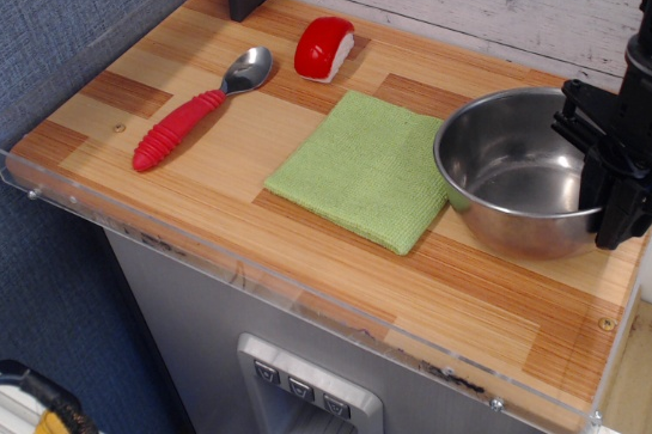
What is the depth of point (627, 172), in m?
0.350
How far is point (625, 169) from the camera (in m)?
0.350
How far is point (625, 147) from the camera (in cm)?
33.3
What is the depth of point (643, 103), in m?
0.319
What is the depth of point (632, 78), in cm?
32.0
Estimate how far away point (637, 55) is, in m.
0.308
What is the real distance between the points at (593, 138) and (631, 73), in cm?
5.3
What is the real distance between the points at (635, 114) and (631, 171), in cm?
3.5
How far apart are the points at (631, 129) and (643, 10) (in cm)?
5.4
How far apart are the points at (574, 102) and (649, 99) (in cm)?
5.8
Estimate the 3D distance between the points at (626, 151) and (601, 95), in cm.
4.0
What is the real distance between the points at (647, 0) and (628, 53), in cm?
2.4
